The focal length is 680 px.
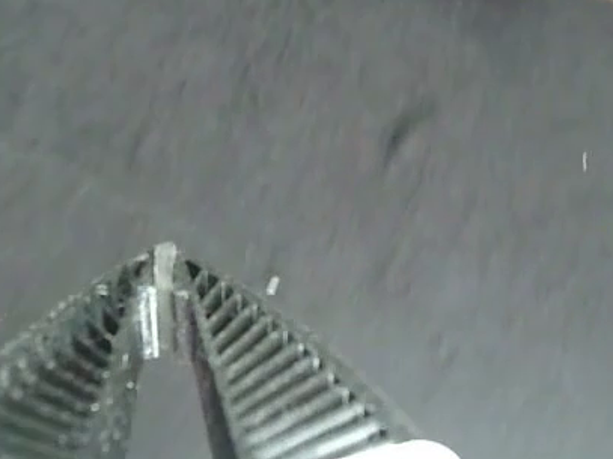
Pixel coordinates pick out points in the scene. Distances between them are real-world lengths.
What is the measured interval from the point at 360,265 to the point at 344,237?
1.2cm

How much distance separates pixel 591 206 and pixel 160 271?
0.570ft

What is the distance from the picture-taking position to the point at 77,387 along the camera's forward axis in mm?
92

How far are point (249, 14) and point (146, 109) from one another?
0.134 ft

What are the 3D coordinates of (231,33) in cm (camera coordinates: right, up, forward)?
(-2.2, 5.7, 19.4)

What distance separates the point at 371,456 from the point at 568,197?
0.590 feet

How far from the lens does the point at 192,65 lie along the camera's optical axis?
0.636 ft

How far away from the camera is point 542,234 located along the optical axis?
240mm

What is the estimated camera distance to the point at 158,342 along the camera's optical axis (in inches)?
4.60

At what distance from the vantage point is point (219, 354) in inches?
3.94

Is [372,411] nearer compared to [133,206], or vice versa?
[372,411]

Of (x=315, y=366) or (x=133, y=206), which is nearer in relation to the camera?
(x=315, y=366)

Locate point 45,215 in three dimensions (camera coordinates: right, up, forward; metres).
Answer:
(-0.077, 0.004, 0.194)

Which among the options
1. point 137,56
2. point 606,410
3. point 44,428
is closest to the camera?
point 44,428

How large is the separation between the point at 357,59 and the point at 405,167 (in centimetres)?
3.8

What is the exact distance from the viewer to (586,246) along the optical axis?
246mm

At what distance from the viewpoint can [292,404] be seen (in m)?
0.091

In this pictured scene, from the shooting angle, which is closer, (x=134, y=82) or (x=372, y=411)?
(x=372, y=411)

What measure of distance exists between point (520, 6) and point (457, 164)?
0.052m

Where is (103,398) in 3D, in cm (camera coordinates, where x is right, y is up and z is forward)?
(-2.8, -2.3, 9.3)

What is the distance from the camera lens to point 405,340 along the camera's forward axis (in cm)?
23.8

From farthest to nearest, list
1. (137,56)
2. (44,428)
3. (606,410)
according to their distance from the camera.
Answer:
(606,410), (137,56), (44,428)

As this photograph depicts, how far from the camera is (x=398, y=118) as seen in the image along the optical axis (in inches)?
8.46
